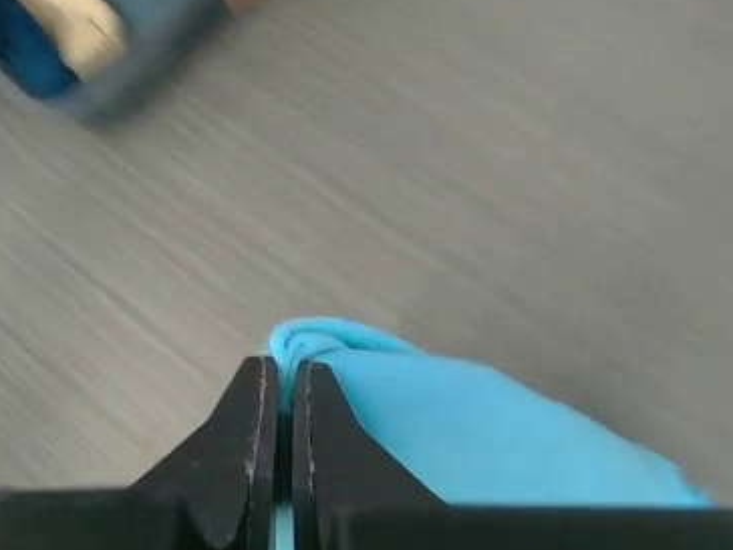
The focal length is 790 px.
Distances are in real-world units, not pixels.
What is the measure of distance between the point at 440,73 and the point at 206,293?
0.224 m

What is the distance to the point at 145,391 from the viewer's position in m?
0.524

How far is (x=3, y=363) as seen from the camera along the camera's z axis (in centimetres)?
54.1

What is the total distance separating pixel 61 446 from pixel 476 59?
0.391m

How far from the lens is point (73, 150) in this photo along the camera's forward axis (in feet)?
1.894

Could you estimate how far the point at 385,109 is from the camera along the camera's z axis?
1.822 ft

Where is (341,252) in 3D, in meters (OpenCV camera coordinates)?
(-0.018, -0.015, 0.533)

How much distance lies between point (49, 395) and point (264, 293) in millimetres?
167

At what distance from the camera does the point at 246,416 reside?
105 millimetres

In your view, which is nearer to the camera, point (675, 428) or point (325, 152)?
point (675, 428)

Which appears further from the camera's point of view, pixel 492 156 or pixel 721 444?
pixel 492 156

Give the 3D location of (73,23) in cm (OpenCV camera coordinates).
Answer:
(-19.2, -16.5, 50.1)

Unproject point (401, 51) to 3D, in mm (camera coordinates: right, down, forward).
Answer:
(24, -159, 565)

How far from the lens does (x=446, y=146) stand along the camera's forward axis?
21.40 inches

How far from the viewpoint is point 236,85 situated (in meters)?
0.574

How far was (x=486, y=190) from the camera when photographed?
532 mm

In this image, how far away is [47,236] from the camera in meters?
0.562

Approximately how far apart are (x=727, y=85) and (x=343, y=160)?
256 millimetres

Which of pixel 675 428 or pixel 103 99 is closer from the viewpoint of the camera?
pixel 675 428

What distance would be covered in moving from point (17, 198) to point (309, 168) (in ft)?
0.733

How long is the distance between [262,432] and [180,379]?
0.442 metres
